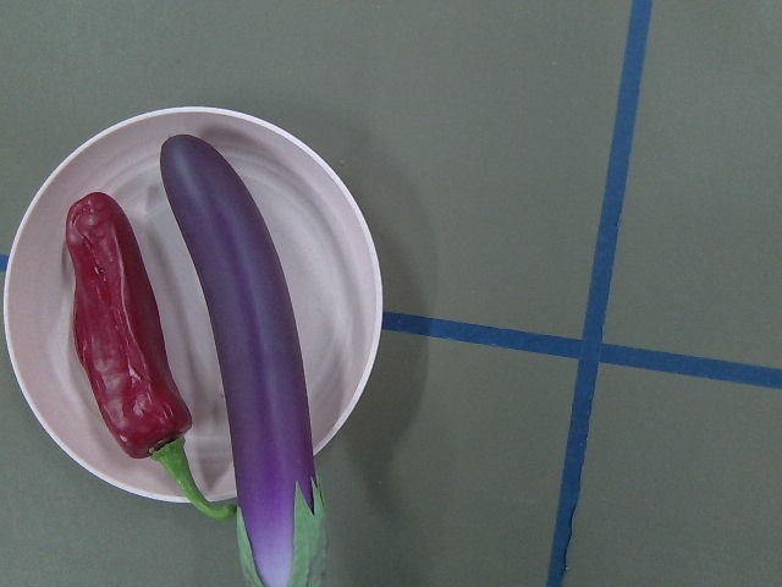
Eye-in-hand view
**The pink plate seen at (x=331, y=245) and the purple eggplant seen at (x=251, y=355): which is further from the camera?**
pink plate

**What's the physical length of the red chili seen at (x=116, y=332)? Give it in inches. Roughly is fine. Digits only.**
5

